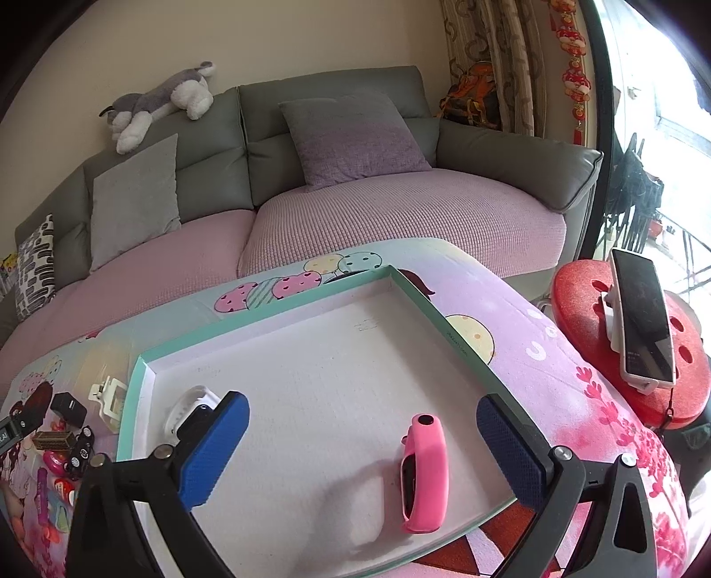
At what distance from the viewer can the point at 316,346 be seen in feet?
0.79

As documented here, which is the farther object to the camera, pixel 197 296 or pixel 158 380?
pixel 197 296

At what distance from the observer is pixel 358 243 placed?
1.459 ft

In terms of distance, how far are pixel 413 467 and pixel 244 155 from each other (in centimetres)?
103.9

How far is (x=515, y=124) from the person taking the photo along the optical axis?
0.78 m

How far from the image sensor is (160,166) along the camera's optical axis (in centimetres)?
63.0

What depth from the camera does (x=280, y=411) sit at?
19.4cm

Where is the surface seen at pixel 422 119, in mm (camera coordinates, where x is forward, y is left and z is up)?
(899, -254, 802)

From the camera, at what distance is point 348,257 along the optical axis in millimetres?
368

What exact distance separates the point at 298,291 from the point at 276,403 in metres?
0.15

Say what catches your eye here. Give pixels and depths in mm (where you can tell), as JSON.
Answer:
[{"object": "teal tray", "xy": [284, 306], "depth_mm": 257}, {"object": "pink band", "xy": [420, 476]}]

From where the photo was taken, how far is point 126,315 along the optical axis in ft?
1.19

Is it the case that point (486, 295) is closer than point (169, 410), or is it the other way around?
point (169, 410)

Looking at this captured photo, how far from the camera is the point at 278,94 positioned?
73.8 centimetres

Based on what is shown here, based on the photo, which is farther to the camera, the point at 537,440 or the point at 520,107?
the point at 520,107

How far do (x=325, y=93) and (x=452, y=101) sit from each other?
0.60 metres

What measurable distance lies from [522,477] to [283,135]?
1047 mm

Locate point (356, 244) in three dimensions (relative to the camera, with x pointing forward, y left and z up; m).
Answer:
(0.444, 0.007, 0.116)
